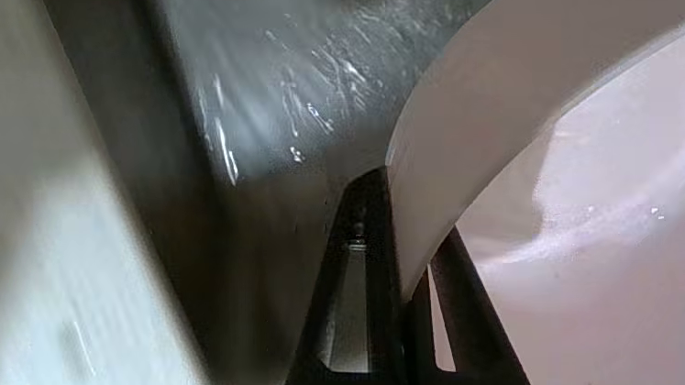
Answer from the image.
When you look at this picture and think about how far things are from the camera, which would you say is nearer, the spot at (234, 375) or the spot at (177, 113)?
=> spot at (234, 375)
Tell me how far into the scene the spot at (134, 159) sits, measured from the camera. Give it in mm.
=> 261
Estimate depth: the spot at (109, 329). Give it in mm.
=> 232
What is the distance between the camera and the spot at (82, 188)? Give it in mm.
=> 216
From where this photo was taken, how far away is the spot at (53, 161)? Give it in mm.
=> 212
